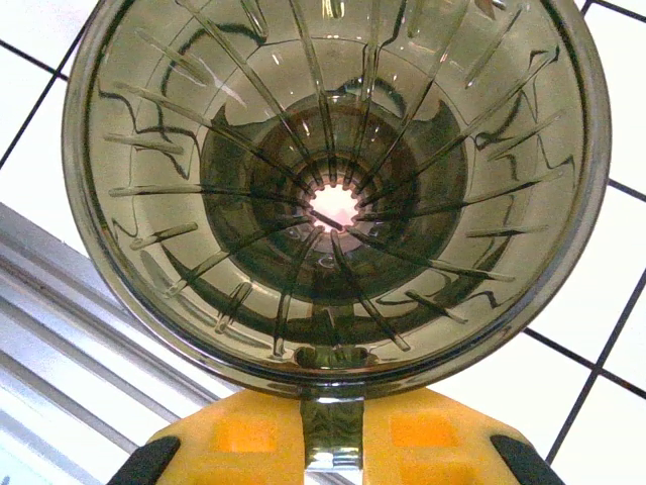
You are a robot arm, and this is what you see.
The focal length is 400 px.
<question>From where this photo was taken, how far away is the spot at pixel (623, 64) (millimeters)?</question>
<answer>238 millimeters</answer>
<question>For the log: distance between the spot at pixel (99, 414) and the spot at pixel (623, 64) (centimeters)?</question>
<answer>38.8 centimeters</answer>
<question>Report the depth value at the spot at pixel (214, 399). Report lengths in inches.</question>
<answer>9.5 inches</answer>
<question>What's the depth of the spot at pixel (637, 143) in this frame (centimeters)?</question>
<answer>23.2 centimeters</answer>
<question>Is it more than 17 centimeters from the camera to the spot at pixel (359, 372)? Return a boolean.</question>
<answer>false</answer>
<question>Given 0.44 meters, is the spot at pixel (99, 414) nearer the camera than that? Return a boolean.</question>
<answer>true</answer>
